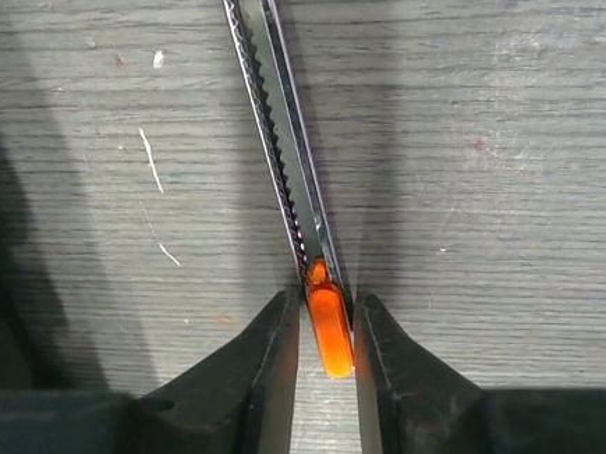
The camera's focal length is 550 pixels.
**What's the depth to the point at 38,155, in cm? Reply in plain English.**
In camera coordinates, the point at 38,155 has a depth of 13.8 cm.

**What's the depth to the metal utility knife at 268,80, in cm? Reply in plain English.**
In camera coordinates, the metal utility knife at 268,80 has a depth of 12.1 cm.

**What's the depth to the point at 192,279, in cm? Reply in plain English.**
In camera coordinates, the point at 192,279 has a depth of 15.1 cm.

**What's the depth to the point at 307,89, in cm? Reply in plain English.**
In camera coordinates, the point at 307,89 has a depth of 12.3 cm.

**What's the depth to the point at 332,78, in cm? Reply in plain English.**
In camera coordinates, the point at 332,78 has a depth of 12.1 cm.

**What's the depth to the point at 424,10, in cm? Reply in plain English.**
In camera coordinates, the point at 424,10 has a depth of 11.2 cm.

